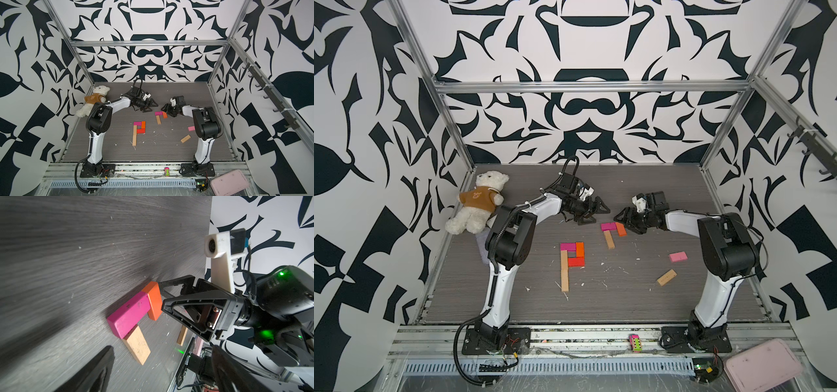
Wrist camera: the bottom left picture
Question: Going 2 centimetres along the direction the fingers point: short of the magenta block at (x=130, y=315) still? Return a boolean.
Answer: true

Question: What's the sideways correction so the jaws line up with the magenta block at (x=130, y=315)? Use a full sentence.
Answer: The TCP must translate sideways to align with the magenta block at (x=130, y=315), by 1.5 inches to the left.

